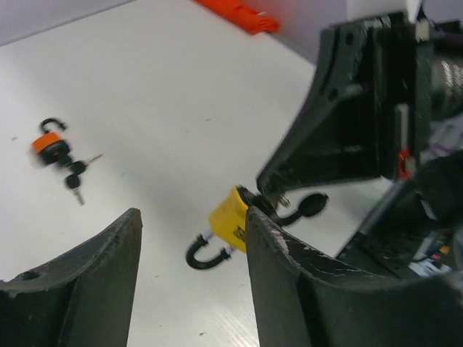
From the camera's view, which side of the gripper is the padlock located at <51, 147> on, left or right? left
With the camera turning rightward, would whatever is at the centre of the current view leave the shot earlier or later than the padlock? later
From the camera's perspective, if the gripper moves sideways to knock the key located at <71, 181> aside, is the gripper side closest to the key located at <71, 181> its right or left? left
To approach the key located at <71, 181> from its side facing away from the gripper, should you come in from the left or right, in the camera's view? left
